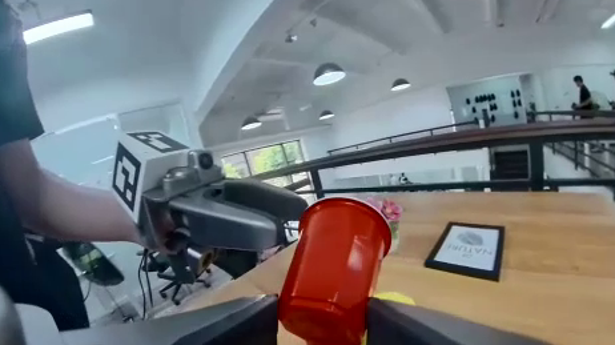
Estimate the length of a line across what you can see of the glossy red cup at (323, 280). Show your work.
Real size: about 4.5 cm
Edges: (287, 270), (370, 294)
Apparent size = sqrt((370 - 287)^2 + (294 - 270)^2) = 86 px
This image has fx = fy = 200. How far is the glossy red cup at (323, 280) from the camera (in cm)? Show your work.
Depth = focal length * real size / apparent size = 200 * 4.5 / 86 = 10.5 cm
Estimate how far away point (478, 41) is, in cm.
321.3
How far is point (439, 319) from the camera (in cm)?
6.2
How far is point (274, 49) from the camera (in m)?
3.24
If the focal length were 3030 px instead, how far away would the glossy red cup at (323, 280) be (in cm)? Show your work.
Depth = focal length * real size / apparent size = 3030 * 4.5 / 86 = 158.5 cm
